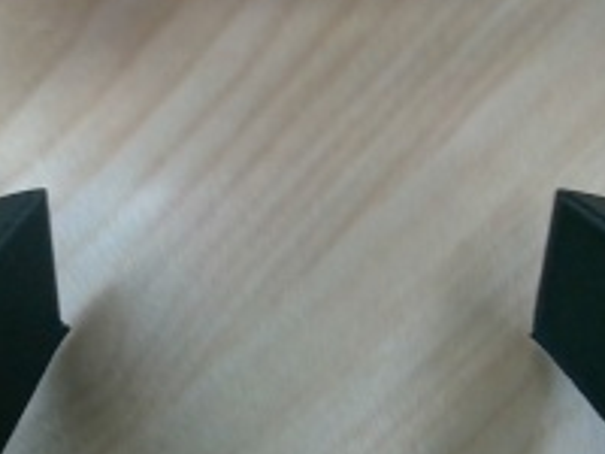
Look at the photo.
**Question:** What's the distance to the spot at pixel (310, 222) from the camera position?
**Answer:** 0.117 metres.

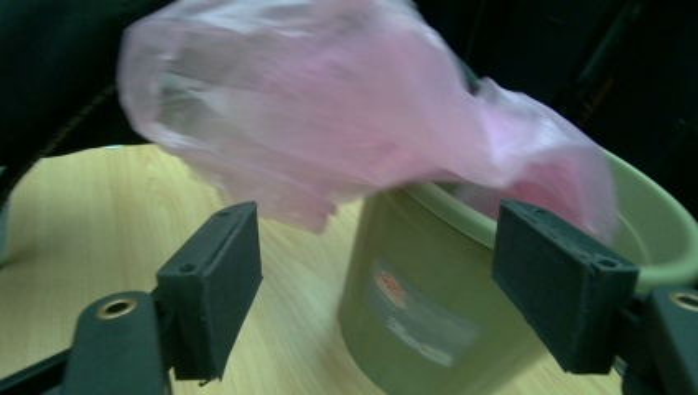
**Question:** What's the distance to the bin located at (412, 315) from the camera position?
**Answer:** 0.231 metres.

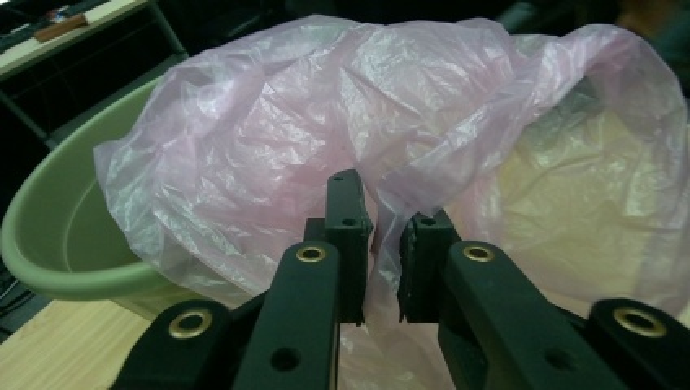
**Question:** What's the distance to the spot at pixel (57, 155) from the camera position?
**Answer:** 0.236 metres.

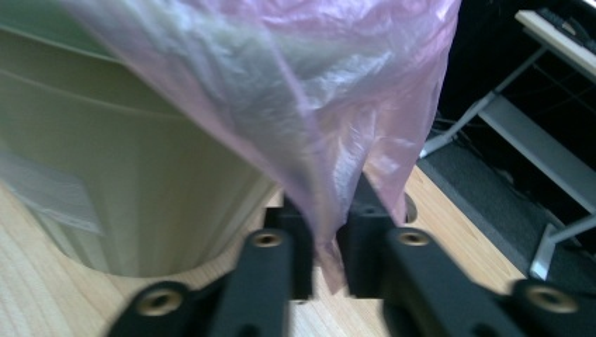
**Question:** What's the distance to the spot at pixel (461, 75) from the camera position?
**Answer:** 1.619 metres.

